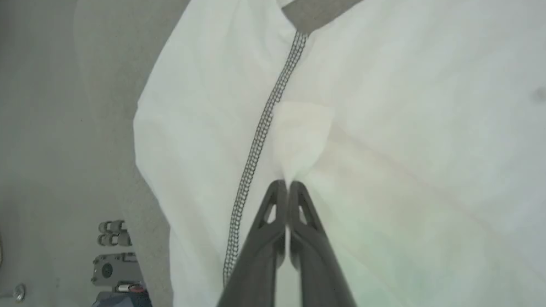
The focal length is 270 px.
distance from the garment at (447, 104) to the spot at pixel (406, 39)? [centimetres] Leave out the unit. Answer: 4.4
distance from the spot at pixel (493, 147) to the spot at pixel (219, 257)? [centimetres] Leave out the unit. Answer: 15.3
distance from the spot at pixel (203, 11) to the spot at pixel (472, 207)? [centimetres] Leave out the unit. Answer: 21.6
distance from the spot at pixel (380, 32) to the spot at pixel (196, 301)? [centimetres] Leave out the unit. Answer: 19.4
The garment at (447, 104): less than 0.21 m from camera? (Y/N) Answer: Y
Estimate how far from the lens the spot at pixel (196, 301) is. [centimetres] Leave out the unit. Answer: 16.3
